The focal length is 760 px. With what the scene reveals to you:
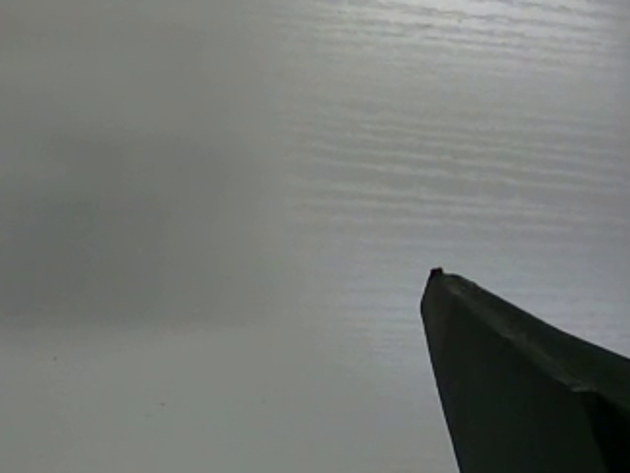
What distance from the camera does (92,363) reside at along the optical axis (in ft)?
0.840

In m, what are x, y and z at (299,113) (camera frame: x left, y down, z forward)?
(0.005, -0.039, 0.239)

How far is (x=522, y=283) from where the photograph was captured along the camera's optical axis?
10.70 inches

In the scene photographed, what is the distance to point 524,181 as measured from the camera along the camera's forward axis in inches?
10.20

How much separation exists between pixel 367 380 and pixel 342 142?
0.087 m

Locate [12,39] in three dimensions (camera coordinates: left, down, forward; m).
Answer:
(0.091, -0.059, 0.217)

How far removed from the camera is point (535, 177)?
259mm

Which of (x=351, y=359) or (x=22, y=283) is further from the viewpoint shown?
(x=351, y=359)

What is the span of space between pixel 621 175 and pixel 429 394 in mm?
100

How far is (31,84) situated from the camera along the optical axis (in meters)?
0.222

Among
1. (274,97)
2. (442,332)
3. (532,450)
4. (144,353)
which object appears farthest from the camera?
(144,353)

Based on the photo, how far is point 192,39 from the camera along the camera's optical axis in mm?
226

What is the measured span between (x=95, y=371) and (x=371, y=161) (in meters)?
0.117

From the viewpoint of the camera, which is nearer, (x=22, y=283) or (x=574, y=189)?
(x=22, y=283)

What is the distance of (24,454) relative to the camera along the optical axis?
26.4 centimetres

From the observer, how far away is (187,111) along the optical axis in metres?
0.233

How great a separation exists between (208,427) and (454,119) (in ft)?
0.446

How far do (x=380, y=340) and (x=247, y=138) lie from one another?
8.6 centimetres

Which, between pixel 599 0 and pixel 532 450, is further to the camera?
pixel 599 0

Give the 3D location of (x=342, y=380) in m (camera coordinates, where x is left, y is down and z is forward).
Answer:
(-0.009, 0.051, 0.273)

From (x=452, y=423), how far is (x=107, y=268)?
0.468 ft

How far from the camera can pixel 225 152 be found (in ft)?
0.785

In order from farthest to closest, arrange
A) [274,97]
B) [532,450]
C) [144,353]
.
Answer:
[144,353] → [274,97] → [532,450]
